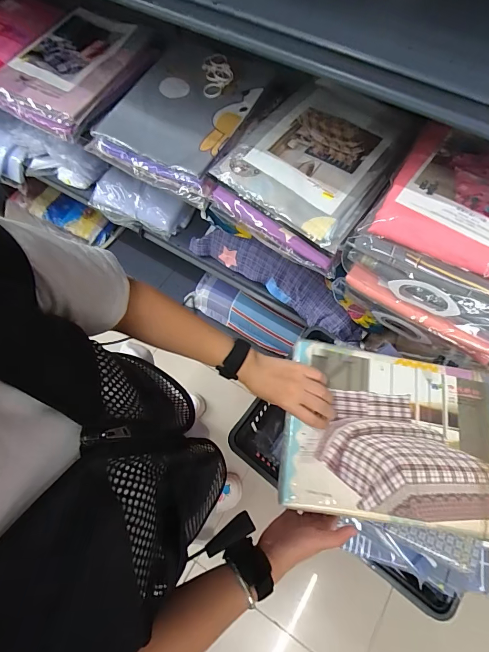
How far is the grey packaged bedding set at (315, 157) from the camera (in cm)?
70.6
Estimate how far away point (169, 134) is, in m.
0.754
